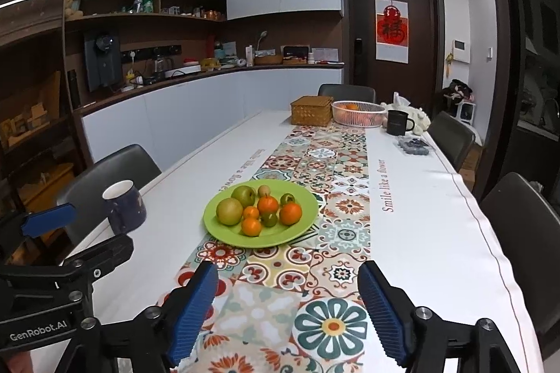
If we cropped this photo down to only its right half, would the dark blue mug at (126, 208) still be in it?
no
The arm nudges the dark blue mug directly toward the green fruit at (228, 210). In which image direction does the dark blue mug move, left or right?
right
